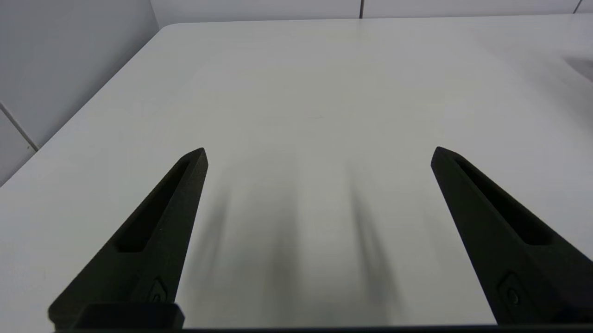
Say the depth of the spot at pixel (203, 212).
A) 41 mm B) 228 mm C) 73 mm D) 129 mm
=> B)
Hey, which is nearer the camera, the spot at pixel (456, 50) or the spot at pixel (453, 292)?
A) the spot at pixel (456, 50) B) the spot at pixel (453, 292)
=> B)
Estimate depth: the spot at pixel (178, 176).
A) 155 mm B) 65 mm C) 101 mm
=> C)
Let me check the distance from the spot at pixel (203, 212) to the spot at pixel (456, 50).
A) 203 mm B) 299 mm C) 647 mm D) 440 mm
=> D)
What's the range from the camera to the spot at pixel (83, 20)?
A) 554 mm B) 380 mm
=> B)
